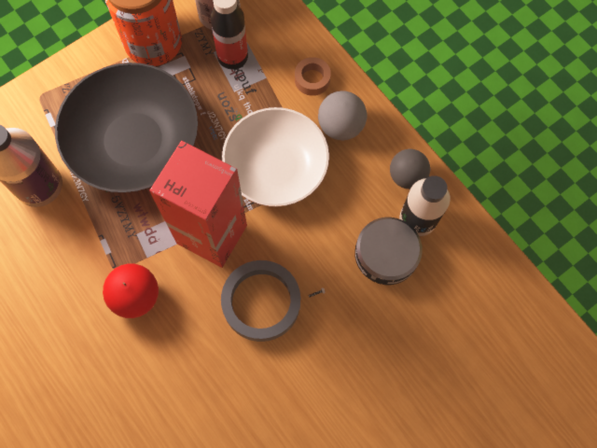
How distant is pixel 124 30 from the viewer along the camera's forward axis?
3.216ft

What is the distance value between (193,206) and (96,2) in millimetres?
1493

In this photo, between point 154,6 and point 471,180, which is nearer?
point 154,6

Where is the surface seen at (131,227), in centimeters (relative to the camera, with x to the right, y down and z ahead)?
(-22.3, 0.4, 99.1)

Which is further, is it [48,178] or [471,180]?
[471,180]

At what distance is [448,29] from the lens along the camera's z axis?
2.061 metres

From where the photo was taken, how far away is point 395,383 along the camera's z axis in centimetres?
93.2

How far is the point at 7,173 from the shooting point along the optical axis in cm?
89.0

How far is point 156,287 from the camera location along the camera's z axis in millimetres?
926

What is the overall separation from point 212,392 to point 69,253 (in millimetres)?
266

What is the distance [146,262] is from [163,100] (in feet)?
0.756

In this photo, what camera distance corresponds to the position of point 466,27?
6.769 ft

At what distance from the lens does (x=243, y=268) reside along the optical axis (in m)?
0.951

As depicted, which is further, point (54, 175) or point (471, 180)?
point (471, 180)

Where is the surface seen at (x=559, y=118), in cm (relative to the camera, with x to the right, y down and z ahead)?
(69.9, -28.4, 198.1)

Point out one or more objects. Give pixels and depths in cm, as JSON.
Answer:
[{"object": "bowl", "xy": [277, 156], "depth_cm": 102.1}, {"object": "bottle", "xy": [425, 204], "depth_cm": 90.3}]

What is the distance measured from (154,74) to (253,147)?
16.9 centimetres

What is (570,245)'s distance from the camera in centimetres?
187.2
